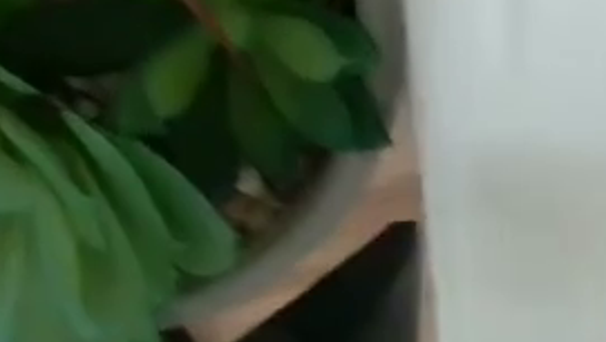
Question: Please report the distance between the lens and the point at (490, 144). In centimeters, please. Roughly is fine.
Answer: In this image, the depth of the point at (490, 144) is roughly 25 centimeters.

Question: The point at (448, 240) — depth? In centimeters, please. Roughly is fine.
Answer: The z-distance from the camera to the point at (448, 240) is 26 centimeters.

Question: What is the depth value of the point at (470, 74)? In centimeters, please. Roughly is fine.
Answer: The point at (470, 74) is at a depth of 25 centimeters.

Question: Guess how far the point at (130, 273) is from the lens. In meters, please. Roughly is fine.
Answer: The estimated depth of the point at (130, 273) from the camera is 0.13 meters.

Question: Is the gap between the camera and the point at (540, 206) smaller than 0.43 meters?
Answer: Yep.

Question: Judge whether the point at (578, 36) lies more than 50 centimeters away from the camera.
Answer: Nope.

